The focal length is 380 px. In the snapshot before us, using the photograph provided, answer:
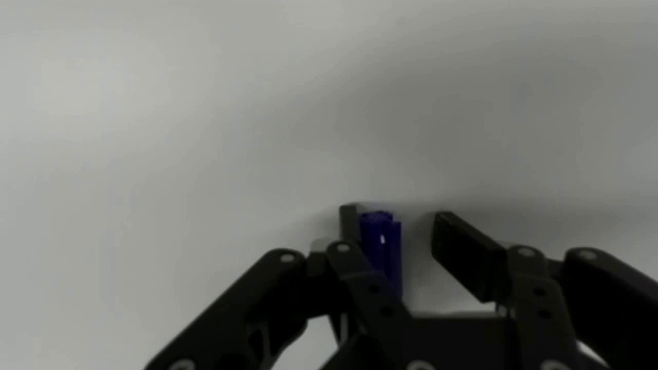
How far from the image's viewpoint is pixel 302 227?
0.179 metres

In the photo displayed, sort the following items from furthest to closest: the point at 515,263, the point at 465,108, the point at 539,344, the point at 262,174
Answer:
the point at 262,174, the point at 465,108, the point at 515,263, the point at 539,344

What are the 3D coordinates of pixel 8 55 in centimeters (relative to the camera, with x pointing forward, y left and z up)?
(17.4, 14.9, 6.1)

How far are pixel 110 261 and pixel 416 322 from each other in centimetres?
18.0

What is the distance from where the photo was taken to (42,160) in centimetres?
18.9

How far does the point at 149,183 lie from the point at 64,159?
46 millimetres

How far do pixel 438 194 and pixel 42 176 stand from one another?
195mm

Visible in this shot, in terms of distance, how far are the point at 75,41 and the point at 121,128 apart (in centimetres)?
4.2

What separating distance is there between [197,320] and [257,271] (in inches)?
0.94

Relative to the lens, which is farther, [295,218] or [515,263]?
[295,218]

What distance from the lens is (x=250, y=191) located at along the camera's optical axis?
177 mm

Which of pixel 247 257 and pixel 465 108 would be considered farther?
pixel 247 257

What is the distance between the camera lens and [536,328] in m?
0.081

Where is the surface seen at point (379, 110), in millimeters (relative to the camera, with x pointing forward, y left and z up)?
(158, -20, 32)

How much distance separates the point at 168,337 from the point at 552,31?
235 millimetres

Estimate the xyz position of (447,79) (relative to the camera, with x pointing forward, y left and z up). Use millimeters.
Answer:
(151, -46, 43)

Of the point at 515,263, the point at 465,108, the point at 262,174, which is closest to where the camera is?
the point at 515,263

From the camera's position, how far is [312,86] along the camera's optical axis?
6.26 inches

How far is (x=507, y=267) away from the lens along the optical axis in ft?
0.367

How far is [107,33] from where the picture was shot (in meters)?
0.165

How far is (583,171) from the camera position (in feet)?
0.502

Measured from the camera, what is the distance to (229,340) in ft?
0.281

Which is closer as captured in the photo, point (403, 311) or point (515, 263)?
point (403, 311)
